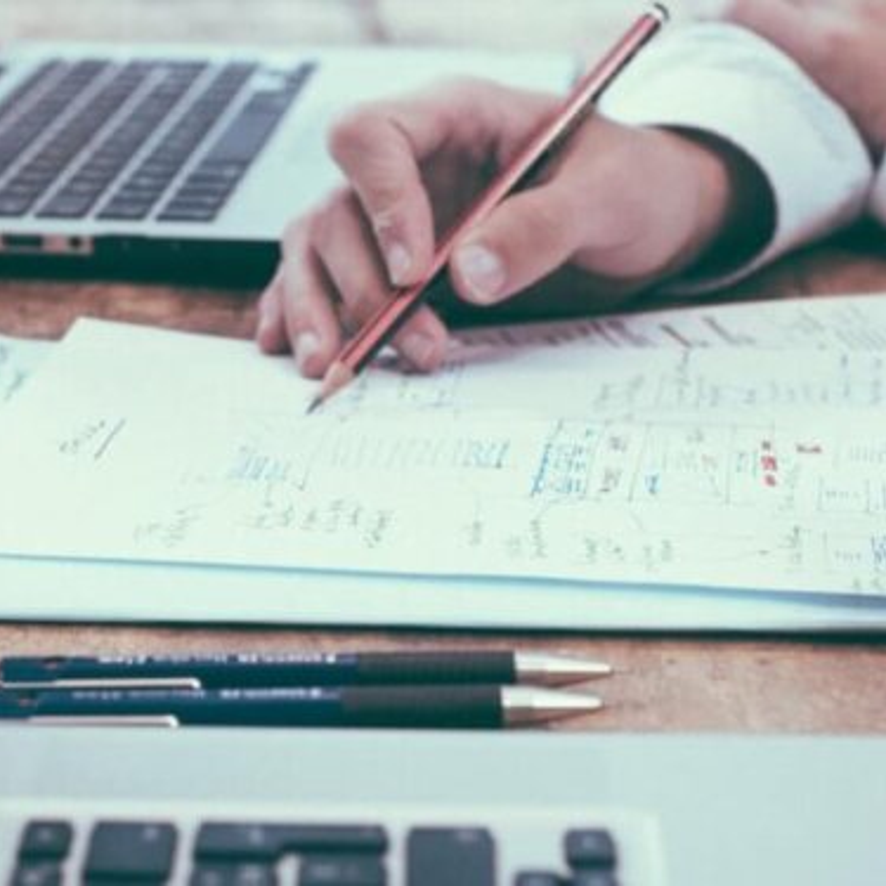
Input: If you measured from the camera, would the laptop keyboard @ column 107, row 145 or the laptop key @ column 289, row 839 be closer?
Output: laptop key
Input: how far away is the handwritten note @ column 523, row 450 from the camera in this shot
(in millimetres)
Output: 564
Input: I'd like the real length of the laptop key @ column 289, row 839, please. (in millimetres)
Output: 35
